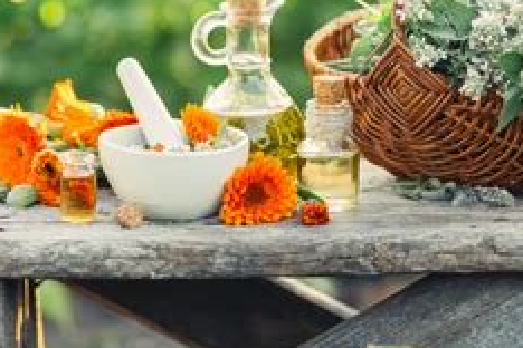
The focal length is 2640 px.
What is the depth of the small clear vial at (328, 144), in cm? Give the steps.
Edges: (330, 74), (329, 211)
Real size ≈ 10.1 cm
Size in pixels = √((330 - 329)² + (211 - 74)²) = 137 px
Distance = focal length × real size / size in pixels = 2640 × 10.1 / 137 = 194.6 cm
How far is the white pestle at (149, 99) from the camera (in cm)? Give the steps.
Edges: (130, 57), (170, 150)
Real size ≈ 7.4 cm
Size in pixels = √((170 - 130)² + (150 - 57)²) = 101 px
Distance = focal length × real size / size in pixels = 2640 × 7.4 / 101 = 193.4 cm
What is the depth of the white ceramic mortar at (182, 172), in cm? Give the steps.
Edges: (97, 151), (248, 157)
Real size ≈ 10.8 cm
Size in pixels = √((248 - 97)² + (157 - 151)²) = 151 px
Distance = focal length × real size / size in pixels = 2640 × 10.8 / 151 = 188.8 cm
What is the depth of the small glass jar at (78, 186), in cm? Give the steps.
Edges: (78, 150), (78, 222)
Real size ≈ 5.2 cm
Size in pixels = 222 - 150 = 72 px
Distance = focal length × real size / size in pixels = 2640 × 5.2 / 72 = 190.7 cm
